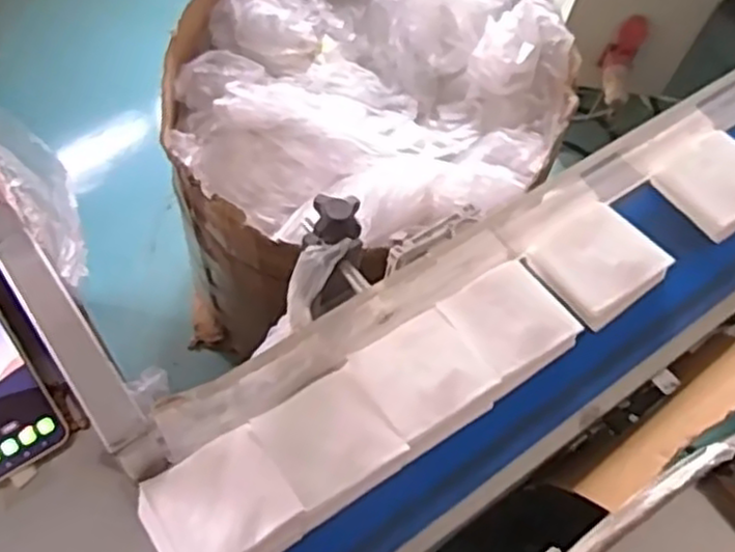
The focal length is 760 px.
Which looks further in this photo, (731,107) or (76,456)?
(731,107)

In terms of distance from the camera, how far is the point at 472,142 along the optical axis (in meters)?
1.146

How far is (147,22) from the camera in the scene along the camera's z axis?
2.501 meters

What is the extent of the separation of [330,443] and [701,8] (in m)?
1.393

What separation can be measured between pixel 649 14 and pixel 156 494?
147.4 cm

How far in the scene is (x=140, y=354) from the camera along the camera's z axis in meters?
1.475

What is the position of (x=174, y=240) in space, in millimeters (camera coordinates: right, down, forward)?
(-429, -80, 1664)

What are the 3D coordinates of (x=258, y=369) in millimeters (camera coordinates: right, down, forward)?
(-81, 70, 560)

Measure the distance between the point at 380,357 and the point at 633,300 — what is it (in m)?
0.246

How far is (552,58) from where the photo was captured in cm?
116.0

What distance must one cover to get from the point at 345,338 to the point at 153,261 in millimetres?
1138

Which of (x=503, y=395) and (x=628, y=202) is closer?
(x=503, y=395)

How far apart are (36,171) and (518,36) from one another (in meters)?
0.719

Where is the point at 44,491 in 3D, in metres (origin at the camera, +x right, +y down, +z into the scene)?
(-0.260, 0.173, 0.597)

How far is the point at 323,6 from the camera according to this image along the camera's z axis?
125.2 centimetres

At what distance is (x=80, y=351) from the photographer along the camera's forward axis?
0.552m

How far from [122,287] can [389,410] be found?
3.943ft

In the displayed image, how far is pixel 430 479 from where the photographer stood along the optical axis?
2.031 ft

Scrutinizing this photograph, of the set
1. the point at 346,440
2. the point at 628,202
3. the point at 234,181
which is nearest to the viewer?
the point at 346,440

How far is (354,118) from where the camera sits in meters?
1.164

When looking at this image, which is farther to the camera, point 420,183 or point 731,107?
point 420,183

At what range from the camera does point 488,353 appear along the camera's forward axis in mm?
649

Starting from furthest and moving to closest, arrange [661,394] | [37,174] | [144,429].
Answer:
[37,174] → [661,394] → [144,429]
